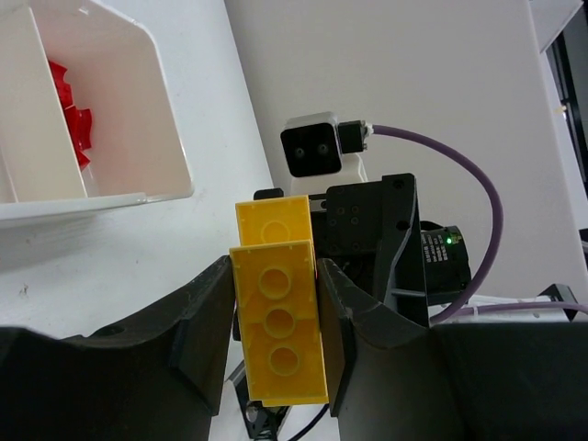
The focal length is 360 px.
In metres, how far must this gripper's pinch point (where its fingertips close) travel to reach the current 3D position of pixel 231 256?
0.02

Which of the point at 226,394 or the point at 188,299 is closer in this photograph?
the point at 188,299

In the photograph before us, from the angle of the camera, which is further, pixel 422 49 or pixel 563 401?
pixel 422 49

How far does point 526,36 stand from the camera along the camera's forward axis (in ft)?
2.06

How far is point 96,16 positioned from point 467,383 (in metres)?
0.31

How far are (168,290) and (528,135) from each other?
664 mm

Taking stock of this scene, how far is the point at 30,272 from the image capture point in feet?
0.82

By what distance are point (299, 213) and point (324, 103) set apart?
64.8 centimetres

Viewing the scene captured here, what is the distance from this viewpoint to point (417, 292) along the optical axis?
215 millimetres

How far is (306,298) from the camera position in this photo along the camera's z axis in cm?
13.6

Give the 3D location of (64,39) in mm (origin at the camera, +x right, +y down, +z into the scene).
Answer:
(-172, -138, 264)

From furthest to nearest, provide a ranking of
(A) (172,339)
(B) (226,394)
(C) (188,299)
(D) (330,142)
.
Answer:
(B) (226,394) → (D) (330,142) → (C) (188,299) → (A) (172,339)

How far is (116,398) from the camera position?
0.170ft

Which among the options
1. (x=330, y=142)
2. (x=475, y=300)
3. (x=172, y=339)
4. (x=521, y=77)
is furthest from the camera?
(x=521, y=77)

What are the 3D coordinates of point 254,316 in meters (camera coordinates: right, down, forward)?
(-0.016, 0.035, 0.138)

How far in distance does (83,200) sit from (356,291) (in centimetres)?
16.3

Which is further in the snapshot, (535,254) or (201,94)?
(535,254)

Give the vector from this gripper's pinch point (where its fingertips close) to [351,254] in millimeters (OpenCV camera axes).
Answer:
(43, 3, 92)

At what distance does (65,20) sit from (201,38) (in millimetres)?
382

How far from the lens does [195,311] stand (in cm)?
8.7

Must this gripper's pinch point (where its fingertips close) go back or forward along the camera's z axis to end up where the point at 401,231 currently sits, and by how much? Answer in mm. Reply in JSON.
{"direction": "forward", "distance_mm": 61}

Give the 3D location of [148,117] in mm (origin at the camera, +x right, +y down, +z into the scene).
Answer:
(-123, -90, 297)

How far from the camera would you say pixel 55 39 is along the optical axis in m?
0.26

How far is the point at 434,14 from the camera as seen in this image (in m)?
0.66

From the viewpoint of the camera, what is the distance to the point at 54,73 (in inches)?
11.14

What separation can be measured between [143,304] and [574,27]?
3.42m

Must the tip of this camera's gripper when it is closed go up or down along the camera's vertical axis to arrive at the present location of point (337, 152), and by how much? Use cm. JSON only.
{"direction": "up", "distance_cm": 6.9}
